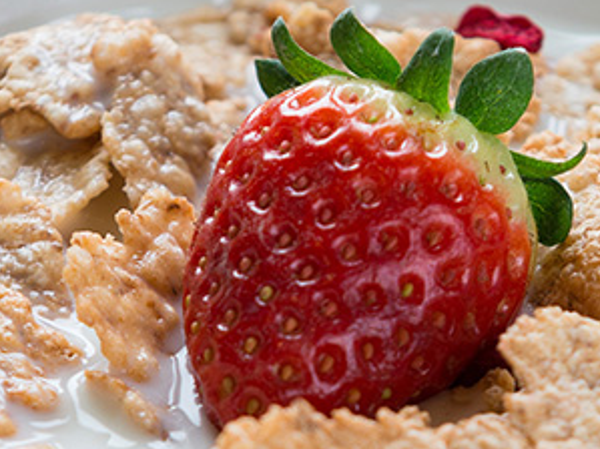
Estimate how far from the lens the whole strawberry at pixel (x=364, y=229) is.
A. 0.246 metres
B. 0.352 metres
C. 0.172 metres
A. 0.246 metres
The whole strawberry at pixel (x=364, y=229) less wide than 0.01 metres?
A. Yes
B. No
B. No
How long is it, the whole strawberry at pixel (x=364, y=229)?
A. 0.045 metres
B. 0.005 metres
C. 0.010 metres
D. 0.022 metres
A. 0.045 metres
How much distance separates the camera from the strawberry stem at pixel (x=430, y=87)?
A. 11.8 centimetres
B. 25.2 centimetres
B. 25.2 centimetres
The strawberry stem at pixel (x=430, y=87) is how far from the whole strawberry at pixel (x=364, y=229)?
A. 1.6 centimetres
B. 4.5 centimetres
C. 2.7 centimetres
A. 1.6 centimetres
